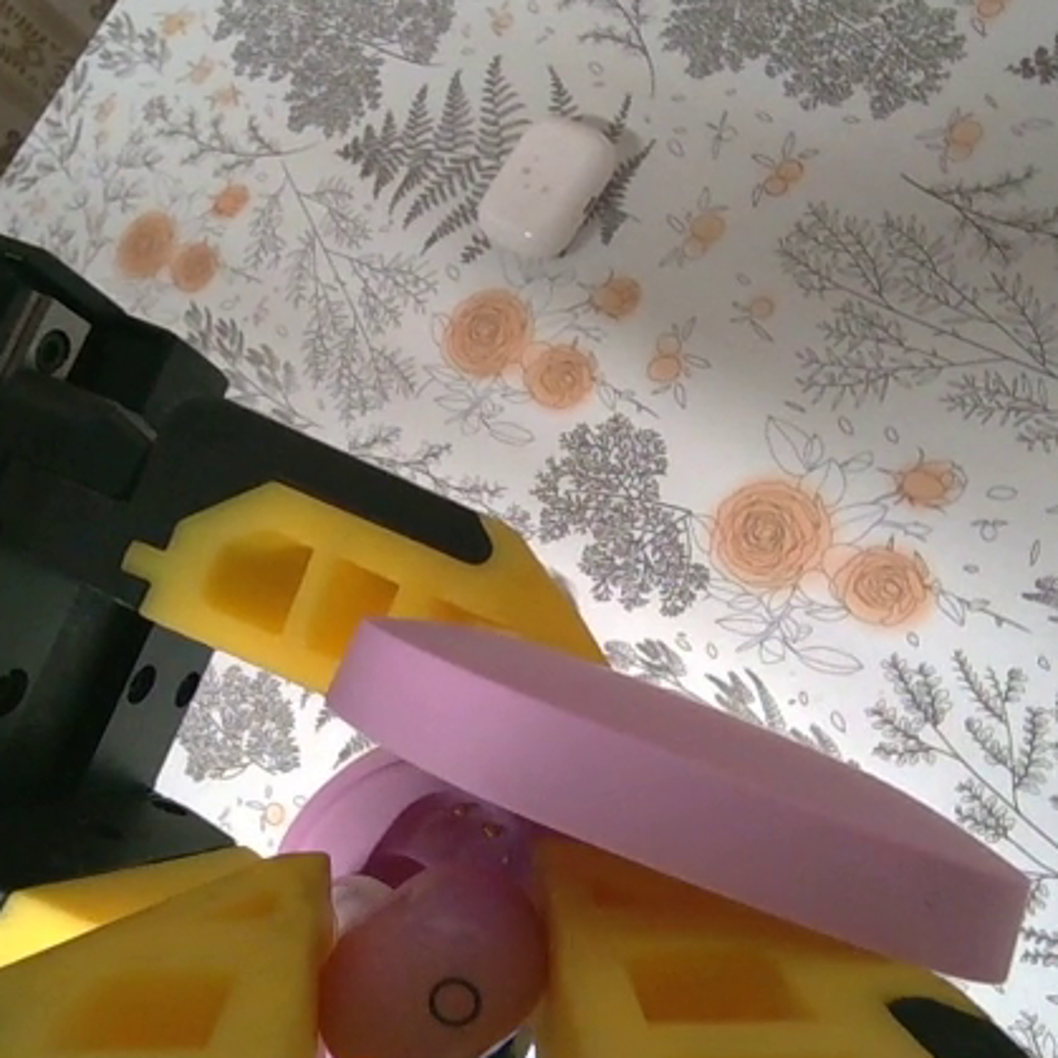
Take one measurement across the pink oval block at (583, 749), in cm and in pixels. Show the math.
Actual size ≈ 5.5 cm
Edges: (345, 657), (1021, 920)
Size in pixels = √((1021 - 345)² + (920 - 657)²) = 725 px
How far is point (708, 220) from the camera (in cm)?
39.6
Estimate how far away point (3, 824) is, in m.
0.121
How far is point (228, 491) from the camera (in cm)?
10.8
